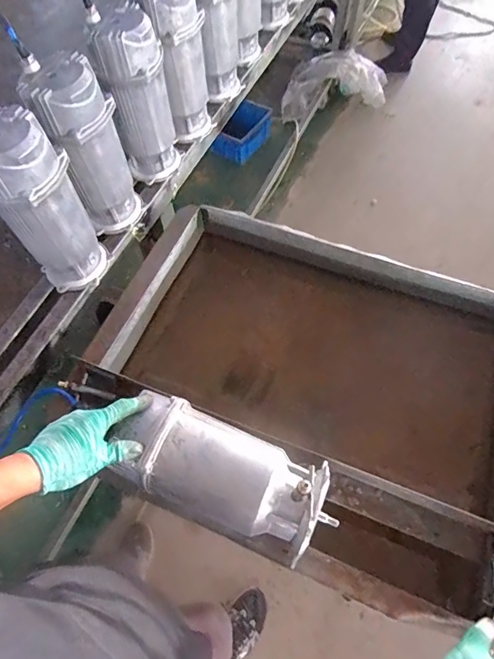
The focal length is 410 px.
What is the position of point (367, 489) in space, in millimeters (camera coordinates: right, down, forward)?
(186, 248, 624)

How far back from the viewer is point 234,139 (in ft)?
6.78

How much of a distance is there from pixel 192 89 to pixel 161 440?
2.578ft

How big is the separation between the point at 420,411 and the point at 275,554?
0.48 m

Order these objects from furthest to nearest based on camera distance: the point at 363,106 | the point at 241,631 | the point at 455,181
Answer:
the point at 363,106 > the point at 455,181 > the point at 241,631

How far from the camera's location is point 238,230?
92.8 centimetres

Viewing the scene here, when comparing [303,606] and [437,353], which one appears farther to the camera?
[303,606]

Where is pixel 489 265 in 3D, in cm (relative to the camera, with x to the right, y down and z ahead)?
(111.0, -29.0, 189.4)

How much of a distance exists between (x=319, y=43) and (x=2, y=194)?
8.115ft

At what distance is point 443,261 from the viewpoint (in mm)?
1930

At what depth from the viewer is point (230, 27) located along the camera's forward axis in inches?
38.08

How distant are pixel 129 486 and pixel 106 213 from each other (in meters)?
0.98

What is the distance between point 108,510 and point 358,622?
0.87 metres

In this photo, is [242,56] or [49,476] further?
[242,56]

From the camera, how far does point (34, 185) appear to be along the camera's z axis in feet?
1.97

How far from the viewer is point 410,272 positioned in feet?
2.84

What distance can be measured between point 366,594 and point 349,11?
2626mm

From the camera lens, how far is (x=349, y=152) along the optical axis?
227.2 cm

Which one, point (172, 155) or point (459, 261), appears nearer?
point (172, 155)

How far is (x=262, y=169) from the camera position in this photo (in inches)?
85.08

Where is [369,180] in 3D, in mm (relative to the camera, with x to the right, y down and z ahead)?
(637, -775, 2154)

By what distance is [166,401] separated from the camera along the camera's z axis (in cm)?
57.2

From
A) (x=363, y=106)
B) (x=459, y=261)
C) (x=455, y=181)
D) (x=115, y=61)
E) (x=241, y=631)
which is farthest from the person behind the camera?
(x=363, y=106)
